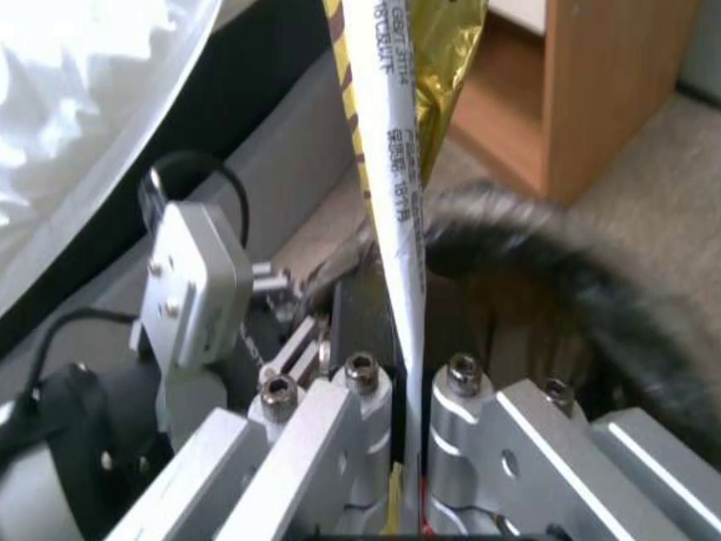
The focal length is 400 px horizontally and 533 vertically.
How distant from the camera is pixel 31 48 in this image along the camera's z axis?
471mm

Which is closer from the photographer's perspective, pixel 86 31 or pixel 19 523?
pixel 19 523

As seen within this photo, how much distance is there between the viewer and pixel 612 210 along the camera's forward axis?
645 millimetres

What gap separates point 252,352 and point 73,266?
57.7 centimetres

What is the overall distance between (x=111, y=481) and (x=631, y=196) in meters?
0.728

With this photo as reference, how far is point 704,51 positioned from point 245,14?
724 mm

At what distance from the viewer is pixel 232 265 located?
7.90 inches

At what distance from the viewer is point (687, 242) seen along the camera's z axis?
0.584 meters

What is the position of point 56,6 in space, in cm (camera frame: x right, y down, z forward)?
(-36.3, -23.6, 46.8)

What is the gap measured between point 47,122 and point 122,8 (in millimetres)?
147

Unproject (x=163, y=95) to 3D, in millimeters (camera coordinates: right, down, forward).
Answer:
(-277, -184, 556)

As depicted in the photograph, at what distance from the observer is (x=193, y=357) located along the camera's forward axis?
20.1cm

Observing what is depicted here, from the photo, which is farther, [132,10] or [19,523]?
[132,10]

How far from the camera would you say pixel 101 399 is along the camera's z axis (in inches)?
8.01

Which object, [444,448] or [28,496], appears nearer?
[444,448]

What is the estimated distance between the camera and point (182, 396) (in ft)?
0.689

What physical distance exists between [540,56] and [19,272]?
90.5 centimetres

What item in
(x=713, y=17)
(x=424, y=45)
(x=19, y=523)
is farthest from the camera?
(x=713, y=17)

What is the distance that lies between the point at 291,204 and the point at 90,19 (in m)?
0.406

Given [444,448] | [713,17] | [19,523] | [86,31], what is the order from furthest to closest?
1. [713,17]
2. [86,31]
3. [19,523]
4. [444,448]

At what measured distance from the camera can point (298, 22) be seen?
0.691 m

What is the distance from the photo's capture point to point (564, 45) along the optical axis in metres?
0.465

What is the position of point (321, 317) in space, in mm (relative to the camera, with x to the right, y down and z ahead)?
(-23, 20, 227)
